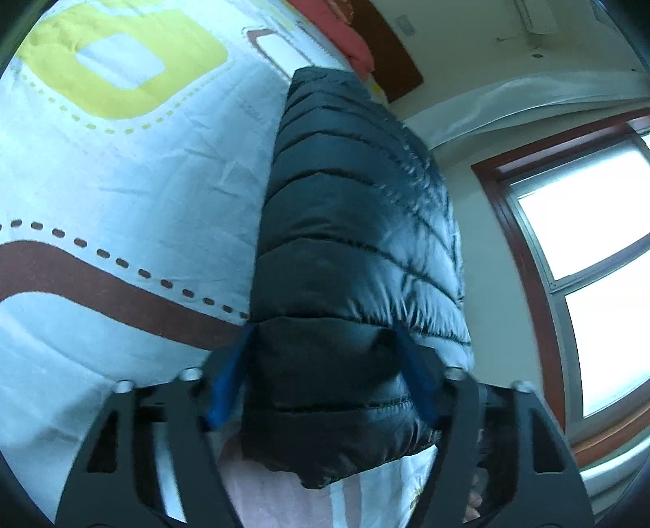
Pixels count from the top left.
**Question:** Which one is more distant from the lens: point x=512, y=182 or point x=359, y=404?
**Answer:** point x=512, y=182

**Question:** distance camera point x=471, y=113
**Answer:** approx. 719 mm

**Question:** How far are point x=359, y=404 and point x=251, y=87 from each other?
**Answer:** approx. 293 mm

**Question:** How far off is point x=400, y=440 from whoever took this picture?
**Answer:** approx. 97 mm

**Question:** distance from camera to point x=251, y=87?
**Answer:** approx. 214 mm

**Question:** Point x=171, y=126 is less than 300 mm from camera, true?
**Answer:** yes

